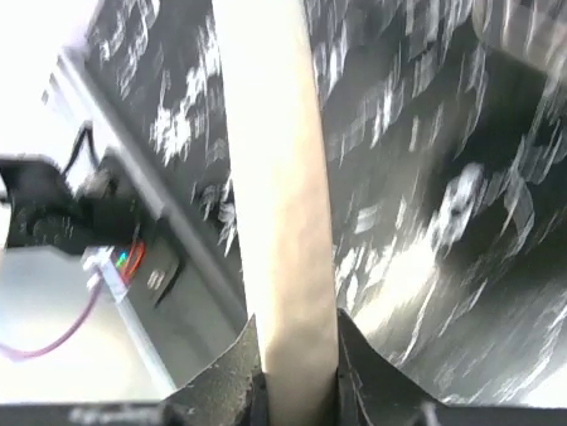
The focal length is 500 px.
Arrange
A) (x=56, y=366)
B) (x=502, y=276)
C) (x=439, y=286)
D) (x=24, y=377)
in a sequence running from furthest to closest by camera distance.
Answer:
(x=24, y=377) → (x=56, y=366) → (x=439, y=286) → (x=502, y=276)

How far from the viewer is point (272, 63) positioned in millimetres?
87

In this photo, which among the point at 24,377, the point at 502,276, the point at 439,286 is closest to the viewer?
the point at 502,276

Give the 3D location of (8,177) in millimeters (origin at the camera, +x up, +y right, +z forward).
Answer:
(33, -256, 475)

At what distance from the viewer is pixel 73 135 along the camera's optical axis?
69.4cm

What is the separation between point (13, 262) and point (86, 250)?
1.171ft

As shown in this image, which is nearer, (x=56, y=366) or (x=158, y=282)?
(x=158, y=282)

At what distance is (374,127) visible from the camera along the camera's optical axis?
0.391m

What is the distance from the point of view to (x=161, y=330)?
1.755 feet

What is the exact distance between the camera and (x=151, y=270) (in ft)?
1.818

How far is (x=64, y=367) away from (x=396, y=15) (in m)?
0.595

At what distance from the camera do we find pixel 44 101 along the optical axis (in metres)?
0.757

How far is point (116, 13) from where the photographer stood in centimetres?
65.1

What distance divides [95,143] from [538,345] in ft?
1.860

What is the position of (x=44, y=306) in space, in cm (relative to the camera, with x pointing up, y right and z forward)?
(-13.5, -34.2, 71.6)

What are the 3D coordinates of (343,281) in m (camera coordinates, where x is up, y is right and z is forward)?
(-0.056, 0.049, 0.396)

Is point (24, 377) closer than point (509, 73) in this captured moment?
No

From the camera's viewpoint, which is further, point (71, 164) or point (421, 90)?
point (71, 164)

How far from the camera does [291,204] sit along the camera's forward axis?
8.7cm

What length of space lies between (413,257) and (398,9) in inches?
7.55

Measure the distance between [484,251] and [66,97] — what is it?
0.615 m

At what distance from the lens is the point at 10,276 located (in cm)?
79.5

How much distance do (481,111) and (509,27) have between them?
0.057 meters
